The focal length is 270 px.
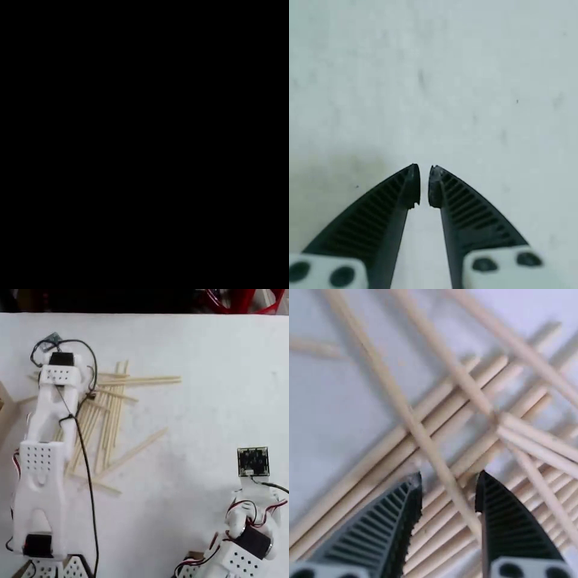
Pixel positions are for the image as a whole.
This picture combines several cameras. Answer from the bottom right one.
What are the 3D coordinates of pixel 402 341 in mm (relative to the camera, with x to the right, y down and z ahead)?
(-14, -40, 119)

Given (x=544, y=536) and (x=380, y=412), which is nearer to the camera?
(x=544, y=536)

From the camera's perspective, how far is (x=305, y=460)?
0.132 m

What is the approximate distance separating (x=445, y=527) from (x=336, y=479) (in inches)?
2.51

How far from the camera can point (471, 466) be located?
0.143m

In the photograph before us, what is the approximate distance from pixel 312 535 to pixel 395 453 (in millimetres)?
62

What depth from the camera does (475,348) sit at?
0.125 m

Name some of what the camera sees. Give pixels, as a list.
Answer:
- chopsticks (527, 440)

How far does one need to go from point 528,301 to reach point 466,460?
0.078m

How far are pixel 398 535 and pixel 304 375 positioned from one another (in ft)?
0.255

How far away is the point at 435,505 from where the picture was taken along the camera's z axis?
146 millimetres

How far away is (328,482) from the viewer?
13.6 centimetres

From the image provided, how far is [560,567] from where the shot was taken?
0.243ft

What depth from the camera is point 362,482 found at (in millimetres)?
136

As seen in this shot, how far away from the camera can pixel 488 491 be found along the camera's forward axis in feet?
0.373

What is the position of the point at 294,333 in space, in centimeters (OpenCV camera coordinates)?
(-5.8, -4.1, 11.3)
